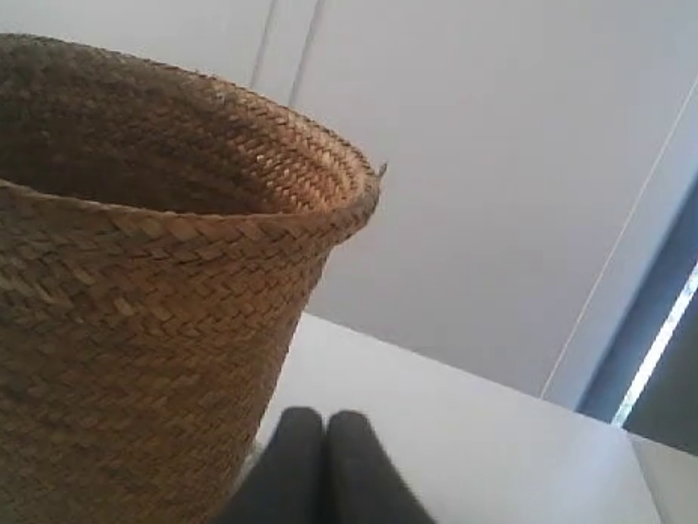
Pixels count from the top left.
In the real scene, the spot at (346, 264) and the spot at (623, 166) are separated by 42.7 cm, point to point.
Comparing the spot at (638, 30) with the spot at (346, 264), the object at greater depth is the spot at (346, 264).
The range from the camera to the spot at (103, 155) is 50.2 cm.
